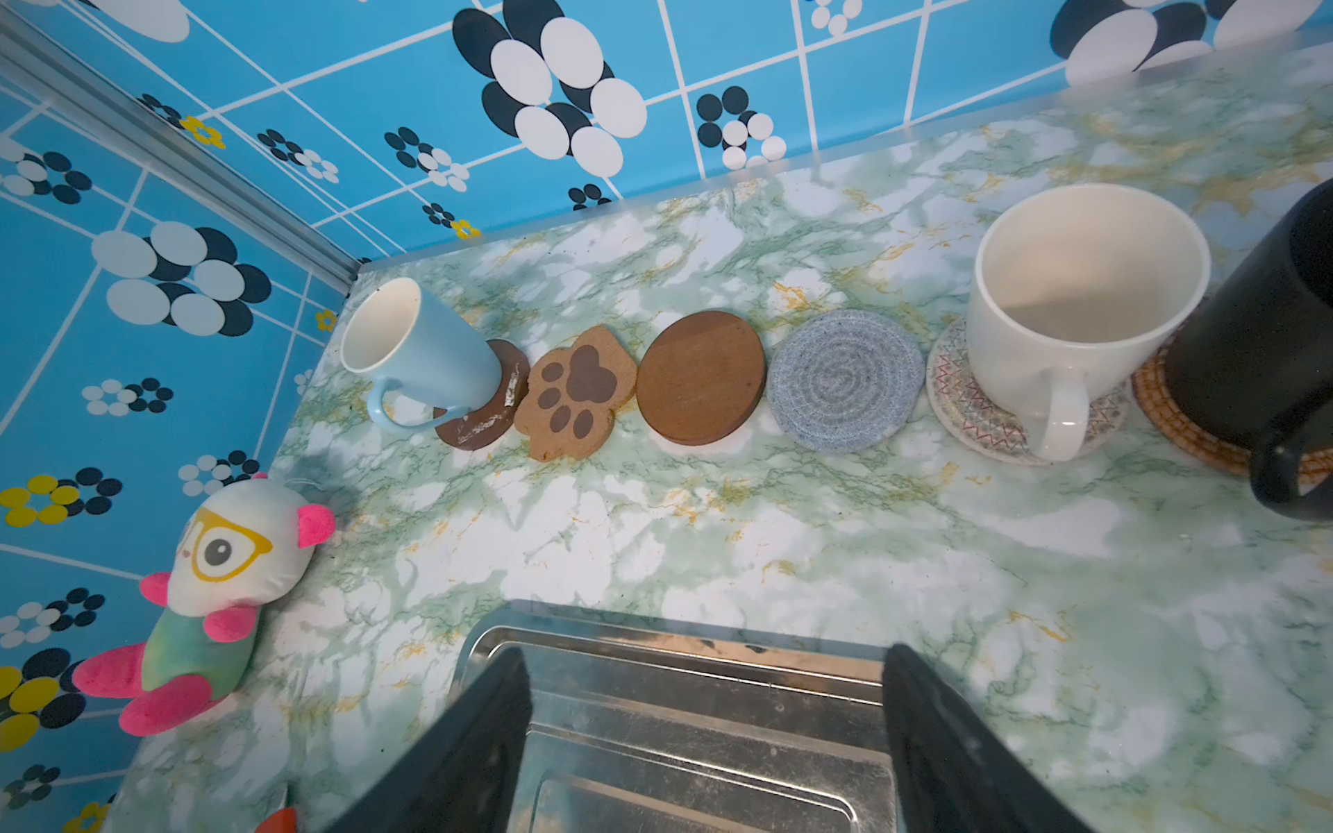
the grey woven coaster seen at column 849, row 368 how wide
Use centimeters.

I'd say 10.1 cm.

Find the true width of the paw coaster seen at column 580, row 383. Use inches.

That'd be about 4.6 in.

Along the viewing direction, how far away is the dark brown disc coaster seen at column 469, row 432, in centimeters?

It's about 44.9 cm away.

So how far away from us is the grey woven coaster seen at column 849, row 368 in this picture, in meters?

Around 0.335 m.

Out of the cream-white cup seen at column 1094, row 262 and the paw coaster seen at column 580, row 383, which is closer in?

It looks like the cream-white cup is nearer.

